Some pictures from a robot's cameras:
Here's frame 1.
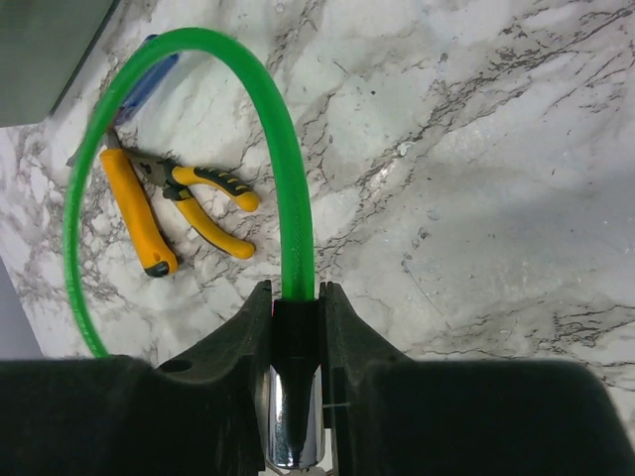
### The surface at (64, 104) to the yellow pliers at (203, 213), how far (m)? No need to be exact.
That's roughly 0.22 meters.

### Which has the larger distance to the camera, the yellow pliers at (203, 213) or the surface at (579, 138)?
Farther: the yellow pliers at (203, 213)

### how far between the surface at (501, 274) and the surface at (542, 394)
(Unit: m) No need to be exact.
Looks like 0.17 meters.

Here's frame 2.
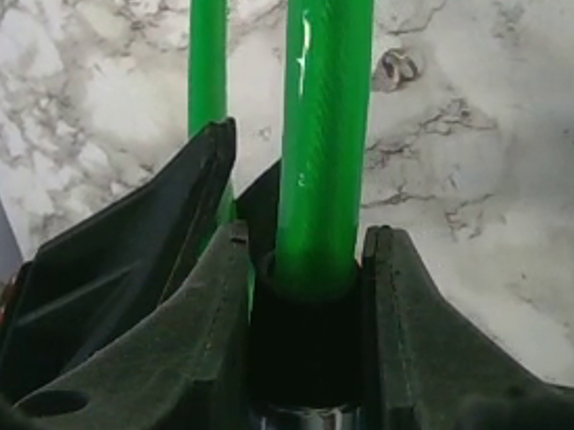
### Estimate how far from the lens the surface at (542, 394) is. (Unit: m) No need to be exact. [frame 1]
Maybe 0.03 meters.

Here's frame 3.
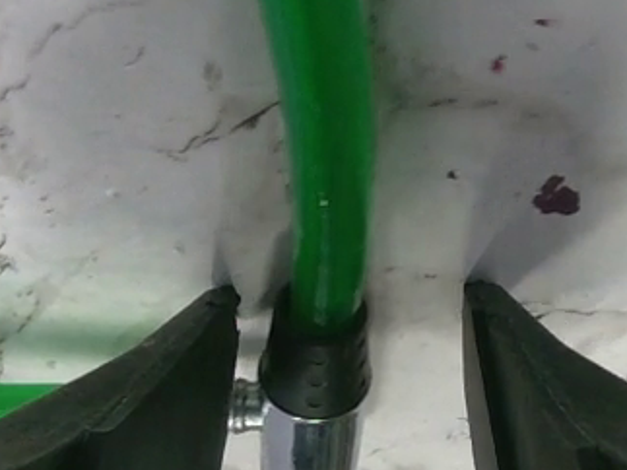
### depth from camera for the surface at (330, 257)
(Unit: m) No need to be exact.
It's roughly 0.13 meters from the lens.

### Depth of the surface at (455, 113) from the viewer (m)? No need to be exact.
0.11 meters.

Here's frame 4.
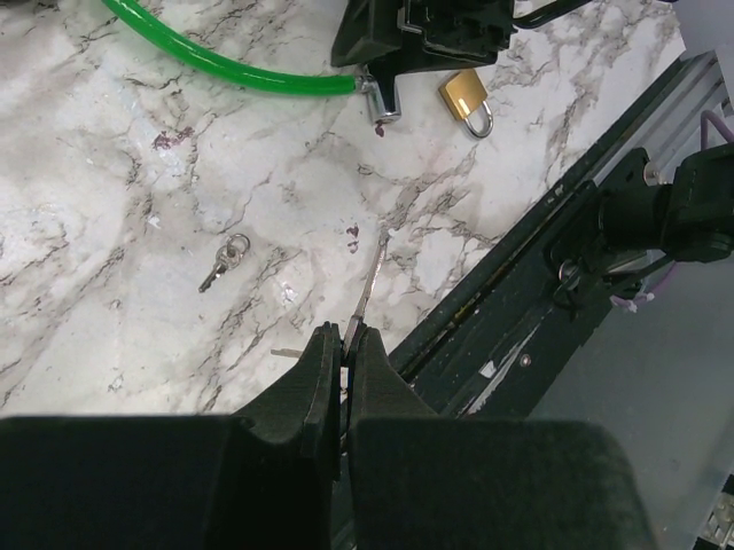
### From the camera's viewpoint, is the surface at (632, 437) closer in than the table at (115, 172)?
No.

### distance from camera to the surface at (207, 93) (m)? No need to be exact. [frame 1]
Its depth is about 0.27 meters.

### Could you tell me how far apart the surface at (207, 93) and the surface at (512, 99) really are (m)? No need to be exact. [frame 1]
My estimate is 0.20 meters.

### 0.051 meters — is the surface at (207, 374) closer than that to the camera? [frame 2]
No.

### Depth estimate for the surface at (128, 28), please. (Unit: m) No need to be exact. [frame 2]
I'd say 0.46 meters.

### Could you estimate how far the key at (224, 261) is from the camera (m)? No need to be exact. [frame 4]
Its depth is about 0.28 meters.

